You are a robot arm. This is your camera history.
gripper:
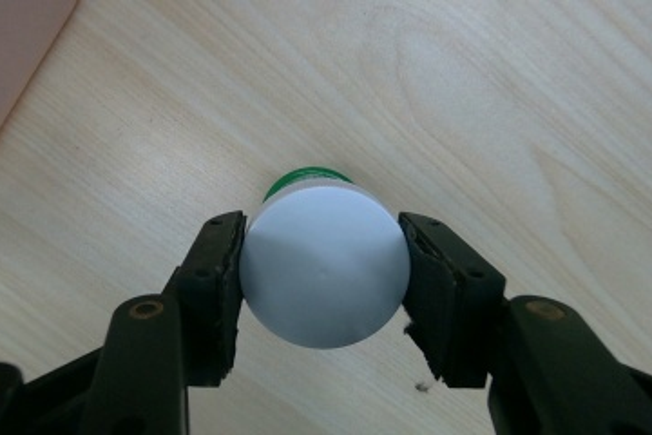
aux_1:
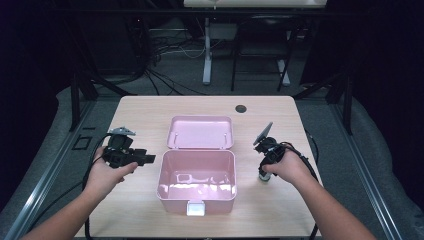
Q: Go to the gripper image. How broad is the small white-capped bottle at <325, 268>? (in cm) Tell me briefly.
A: About 3.7 centimeters.
